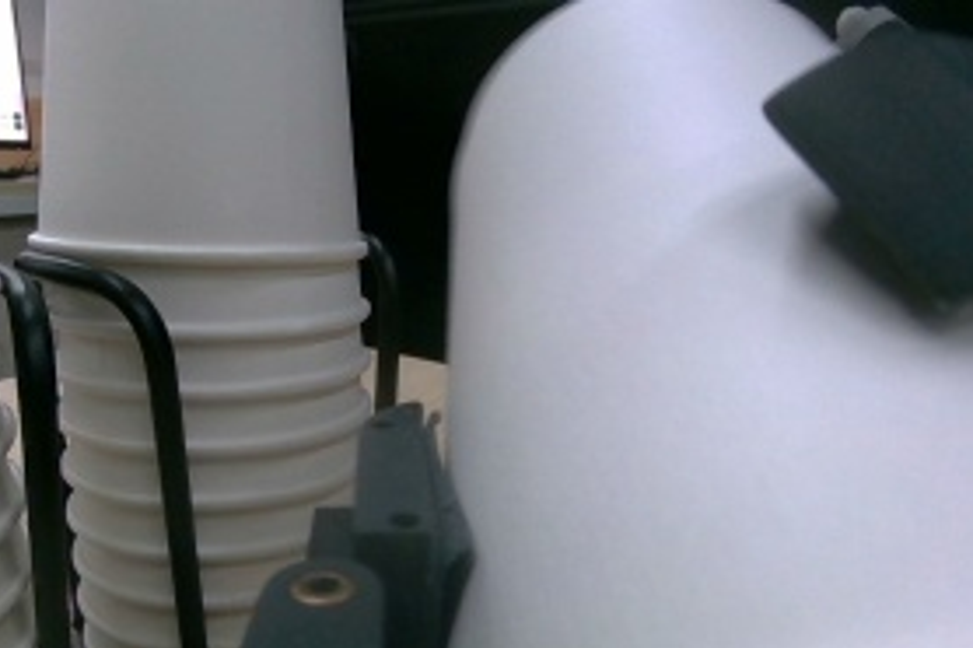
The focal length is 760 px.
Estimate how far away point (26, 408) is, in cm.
14.2
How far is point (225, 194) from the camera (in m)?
0.17
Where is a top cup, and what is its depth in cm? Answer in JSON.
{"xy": [197, 155], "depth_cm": 16.6}
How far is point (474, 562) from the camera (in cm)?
8.4
